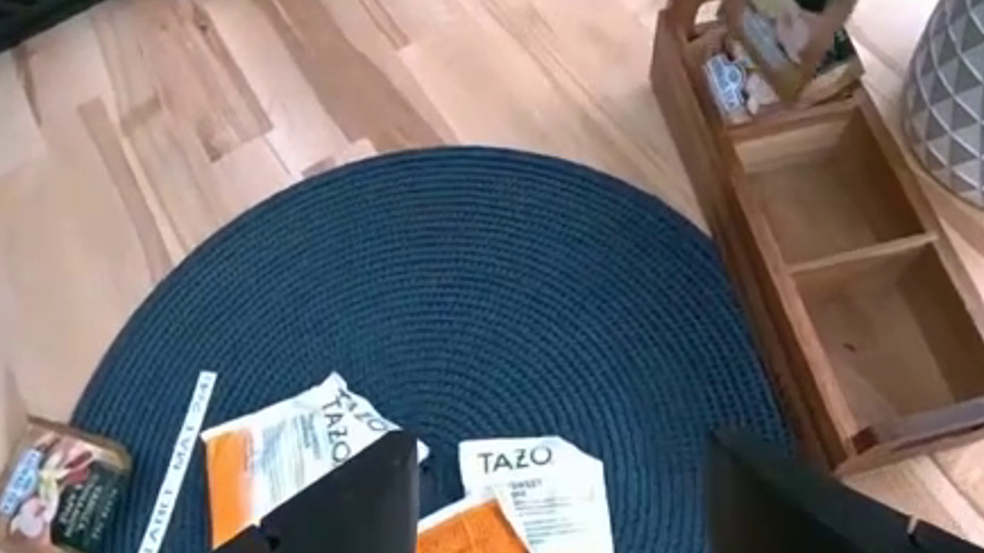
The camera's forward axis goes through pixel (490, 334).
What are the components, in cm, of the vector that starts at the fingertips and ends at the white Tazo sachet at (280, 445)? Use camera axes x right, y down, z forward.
-11.6, 3.6, 24.0
